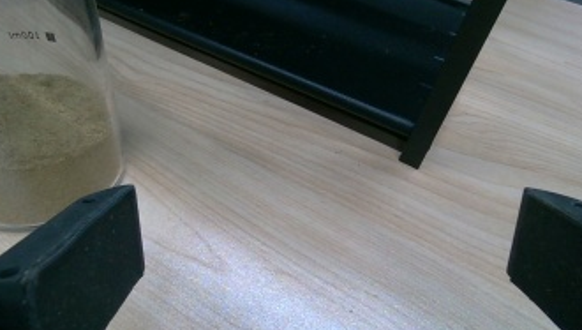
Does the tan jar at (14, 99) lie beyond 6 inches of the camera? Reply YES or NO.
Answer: NO.
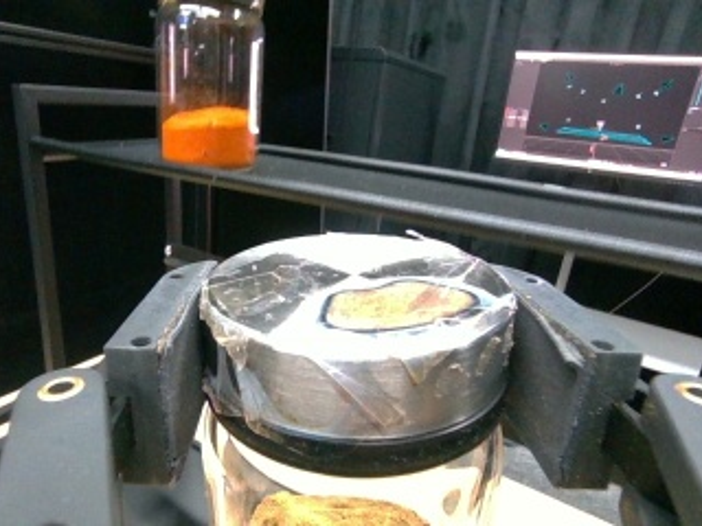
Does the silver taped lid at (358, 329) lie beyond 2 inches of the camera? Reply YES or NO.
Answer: YES.
